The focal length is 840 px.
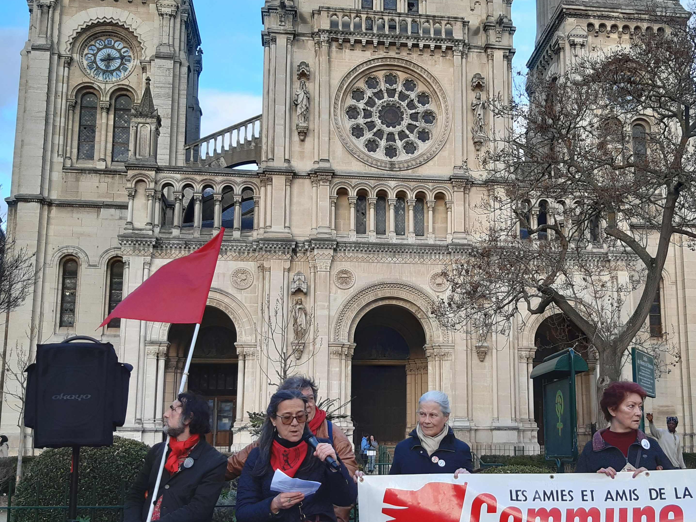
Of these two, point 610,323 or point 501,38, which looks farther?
point 501,38

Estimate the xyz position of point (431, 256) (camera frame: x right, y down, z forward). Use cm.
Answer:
(301, -15, 3016)

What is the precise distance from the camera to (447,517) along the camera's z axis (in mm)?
5840

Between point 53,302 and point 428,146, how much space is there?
49.3 feet

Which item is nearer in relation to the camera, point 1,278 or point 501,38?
point 1,278

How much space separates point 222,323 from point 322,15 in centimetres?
1226

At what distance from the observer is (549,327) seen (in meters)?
32.1

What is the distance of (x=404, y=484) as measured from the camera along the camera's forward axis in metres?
5.87

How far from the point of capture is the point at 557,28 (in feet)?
114

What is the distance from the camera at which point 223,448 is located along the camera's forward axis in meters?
32.1

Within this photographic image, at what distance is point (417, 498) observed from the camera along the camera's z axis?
5.87 meters

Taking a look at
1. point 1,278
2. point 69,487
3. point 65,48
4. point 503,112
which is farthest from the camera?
point 65,48

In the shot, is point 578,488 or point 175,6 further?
point 175,6

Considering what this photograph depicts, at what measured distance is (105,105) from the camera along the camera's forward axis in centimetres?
3416

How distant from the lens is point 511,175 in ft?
70.1

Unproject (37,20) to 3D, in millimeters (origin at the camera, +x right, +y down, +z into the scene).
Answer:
(-11897, -9239, 34079)

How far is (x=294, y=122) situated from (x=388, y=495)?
2642cm

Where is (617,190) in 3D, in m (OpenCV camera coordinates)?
(5.04, -1.32, 15.41)

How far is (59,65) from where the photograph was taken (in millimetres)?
33961

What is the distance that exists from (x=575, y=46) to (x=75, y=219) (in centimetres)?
2052

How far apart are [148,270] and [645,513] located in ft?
83.6

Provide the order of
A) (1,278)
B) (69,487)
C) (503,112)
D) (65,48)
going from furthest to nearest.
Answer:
(65,48) → (1,278) → (503,112) → (69,487)

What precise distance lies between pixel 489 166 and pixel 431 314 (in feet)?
20.6
